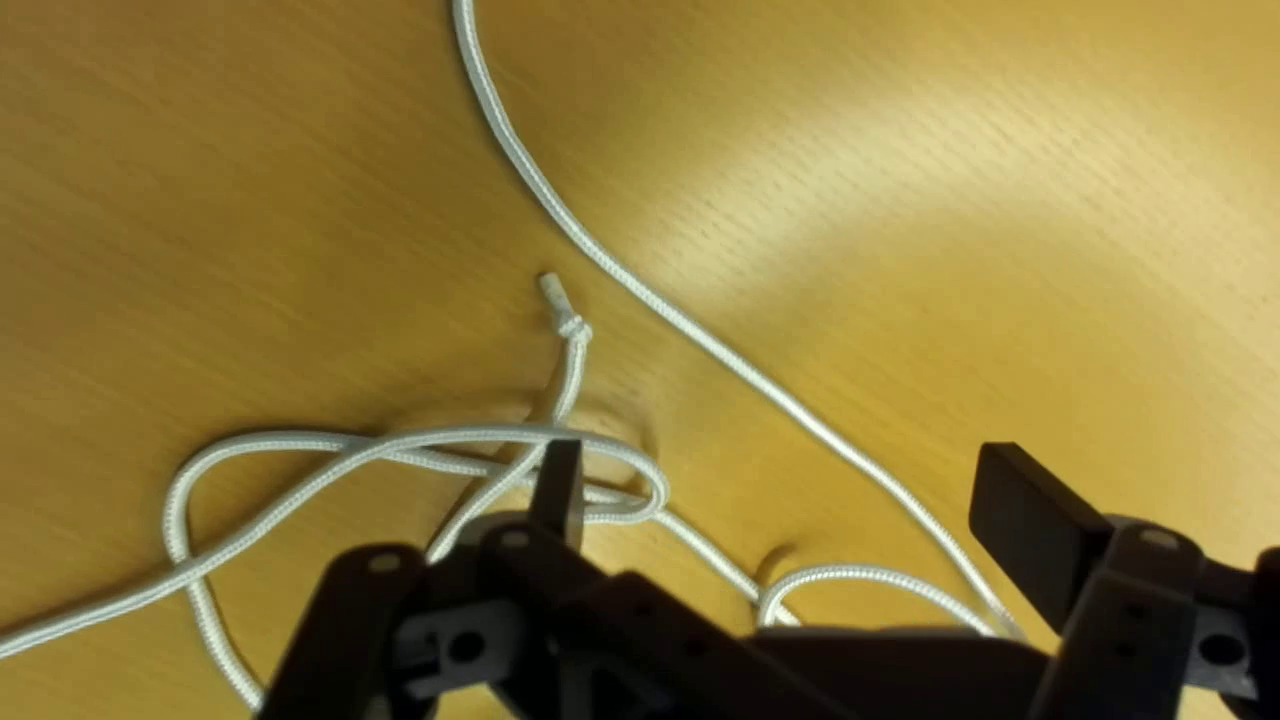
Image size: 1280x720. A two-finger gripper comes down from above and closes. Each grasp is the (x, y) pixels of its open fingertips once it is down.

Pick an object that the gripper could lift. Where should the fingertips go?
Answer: [[600, 484], [677, 472]]

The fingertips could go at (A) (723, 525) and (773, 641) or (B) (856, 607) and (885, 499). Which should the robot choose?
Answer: B

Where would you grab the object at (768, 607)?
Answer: [[796, 533], [828, 593]]

